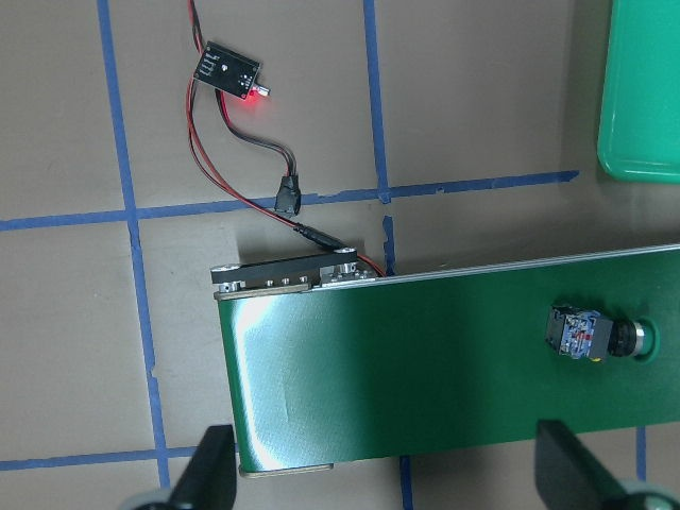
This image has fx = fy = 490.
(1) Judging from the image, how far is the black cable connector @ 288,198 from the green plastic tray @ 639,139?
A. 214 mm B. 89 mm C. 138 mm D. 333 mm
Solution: D. 333 mm
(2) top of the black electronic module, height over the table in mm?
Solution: 17 mm
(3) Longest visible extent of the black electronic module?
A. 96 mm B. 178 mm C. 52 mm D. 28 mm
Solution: C. 52 mm
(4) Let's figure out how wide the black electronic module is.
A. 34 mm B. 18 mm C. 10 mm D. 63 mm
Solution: A. 34 mm
